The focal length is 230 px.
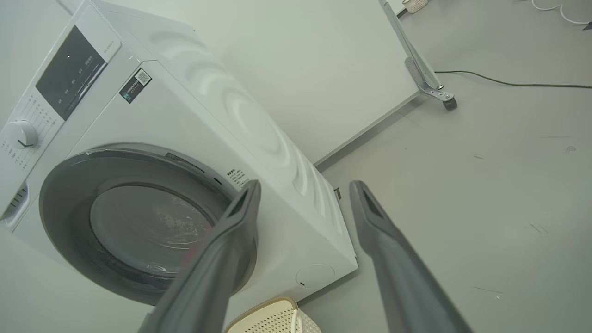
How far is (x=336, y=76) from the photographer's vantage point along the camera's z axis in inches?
34.55

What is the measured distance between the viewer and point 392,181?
0.78 m

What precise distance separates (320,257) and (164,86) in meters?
0.48

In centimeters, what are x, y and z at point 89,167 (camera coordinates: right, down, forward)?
(-35.4, -2.5, 37.7)

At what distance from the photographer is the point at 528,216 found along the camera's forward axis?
441mm

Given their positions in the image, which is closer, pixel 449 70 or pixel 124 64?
pixel 124 64

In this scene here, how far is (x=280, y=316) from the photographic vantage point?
588 millimetres

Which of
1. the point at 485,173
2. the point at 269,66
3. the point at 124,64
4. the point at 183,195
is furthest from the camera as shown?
the point at 269,66

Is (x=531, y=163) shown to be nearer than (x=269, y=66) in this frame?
Yes

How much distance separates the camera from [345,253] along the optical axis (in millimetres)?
589

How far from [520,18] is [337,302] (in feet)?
4.66

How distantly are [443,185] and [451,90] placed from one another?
0.53m

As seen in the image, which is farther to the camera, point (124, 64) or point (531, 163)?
point (531, 163)

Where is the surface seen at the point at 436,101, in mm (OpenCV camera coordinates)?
(597, -340, 931)

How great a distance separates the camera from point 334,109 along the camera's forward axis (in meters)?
0.95

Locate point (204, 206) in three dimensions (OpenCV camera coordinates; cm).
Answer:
(-18.1, 5.0, 44.8)

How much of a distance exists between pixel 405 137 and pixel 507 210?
1.602ft

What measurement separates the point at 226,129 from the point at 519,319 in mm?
619

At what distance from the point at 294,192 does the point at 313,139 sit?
0.52 m

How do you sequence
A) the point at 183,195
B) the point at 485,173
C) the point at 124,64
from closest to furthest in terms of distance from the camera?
the point at 124,64, the point at 183,195, the point at 485,173

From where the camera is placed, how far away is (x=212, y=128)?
0.40 metres

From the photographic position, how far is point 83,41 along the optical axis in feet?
1.04

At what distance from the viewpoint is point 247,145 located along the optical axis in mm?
484
